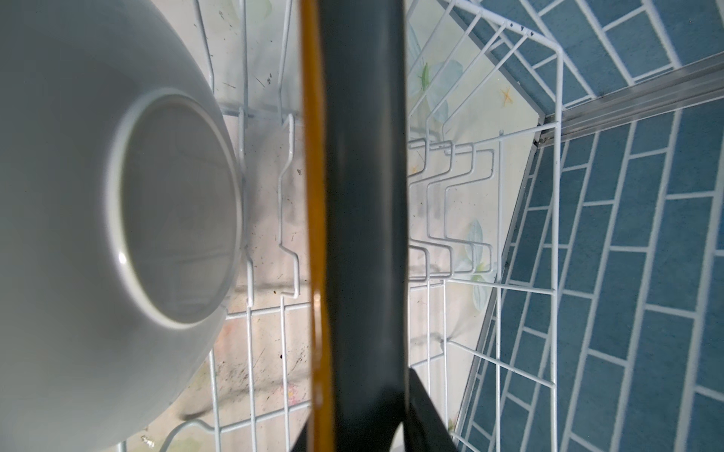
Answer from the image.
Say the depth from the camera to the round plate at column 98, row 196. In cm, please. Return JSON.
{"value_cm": 7.6}
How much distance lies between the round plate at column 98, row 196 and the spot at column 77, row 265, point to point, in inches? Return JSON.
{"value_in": 0.8}
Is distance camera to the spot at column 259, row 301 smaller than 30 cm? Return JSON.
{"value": true}
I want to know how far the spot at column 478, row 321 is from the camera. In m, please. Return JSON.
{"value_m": 0.354}
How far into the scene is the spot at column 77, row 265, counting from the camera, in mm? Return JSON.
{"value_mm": 72}
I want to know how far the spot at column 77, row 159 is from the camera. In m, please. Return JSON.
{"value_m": 0.071}
